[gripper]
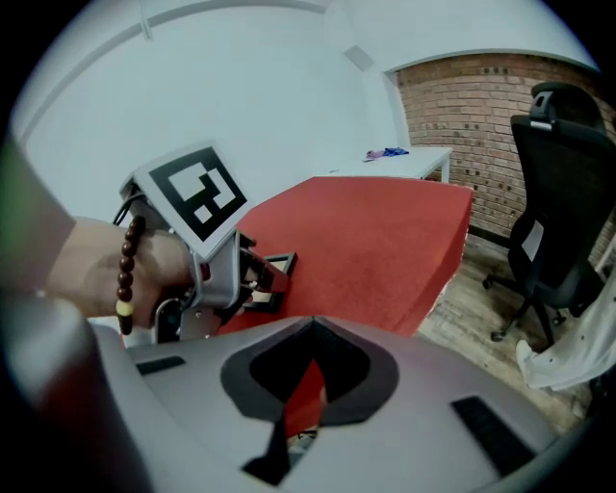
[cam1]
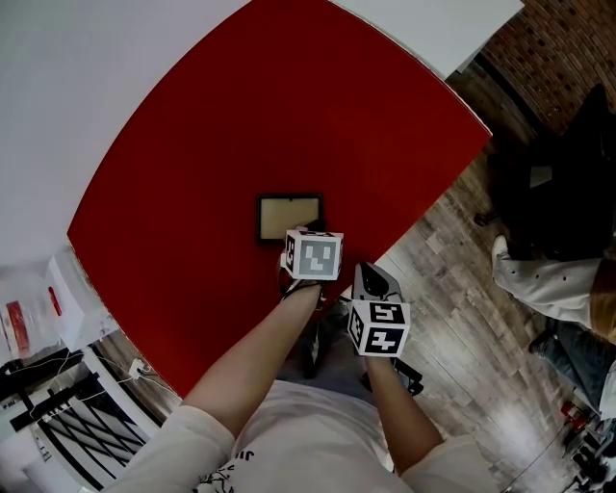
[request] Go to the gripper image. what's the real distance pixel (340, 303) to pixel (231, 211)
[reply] 155 mm
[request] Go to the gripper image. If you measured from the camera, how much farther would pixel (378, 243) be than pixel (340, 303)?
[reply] 61 mm
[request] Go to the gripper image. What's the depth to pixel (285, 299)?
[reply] 203 mm
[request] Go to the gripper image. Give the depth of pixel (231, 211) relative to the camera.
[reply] 95 mm
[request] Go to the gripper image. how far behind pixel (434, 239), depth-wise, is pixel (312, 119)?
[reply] 534 mm
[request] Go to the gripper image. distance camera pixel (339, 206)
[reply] 393 mm
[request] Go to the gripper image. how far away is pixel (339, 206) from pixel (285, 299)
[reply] 291 mm
